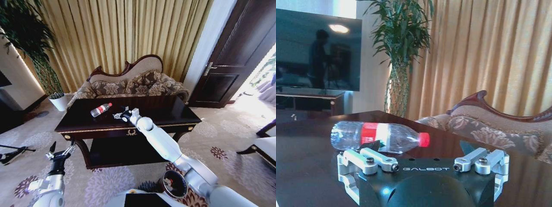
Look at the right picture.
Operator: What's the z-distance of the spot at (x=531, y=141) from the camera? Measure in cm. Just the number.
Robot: 119.0
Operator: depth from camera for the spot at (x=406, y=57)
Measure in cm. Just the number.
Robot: 196.4
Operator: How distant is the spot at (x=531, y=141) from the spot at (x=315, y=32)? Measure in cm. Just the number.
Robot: 252.3
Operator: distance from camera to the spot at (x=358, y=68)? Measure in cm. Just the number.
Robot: 226.9
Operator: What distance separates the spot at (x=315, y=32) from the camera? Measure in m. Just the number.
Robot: 2.089
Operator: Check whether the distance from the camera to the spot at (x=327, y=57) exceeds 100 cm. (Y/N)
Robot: Y
